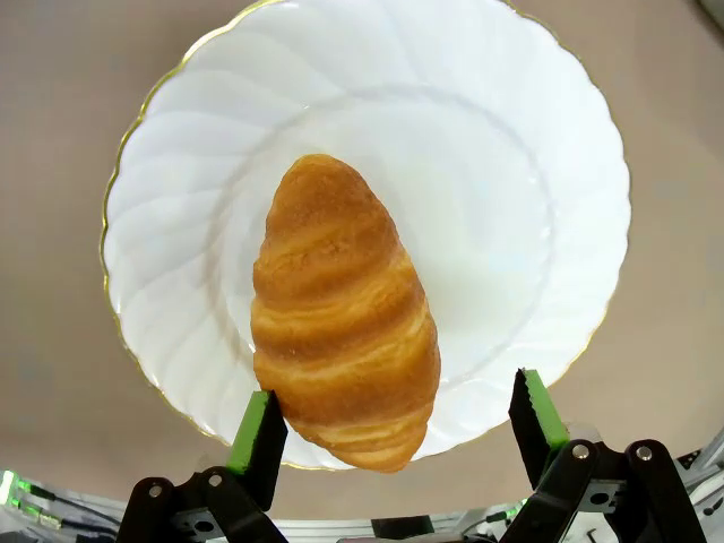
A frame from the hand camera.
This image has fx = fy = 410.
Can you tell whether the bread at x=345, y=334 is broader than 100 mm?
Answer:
no
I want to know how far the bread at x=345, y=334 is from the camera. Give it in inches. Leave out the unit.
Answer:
4.9
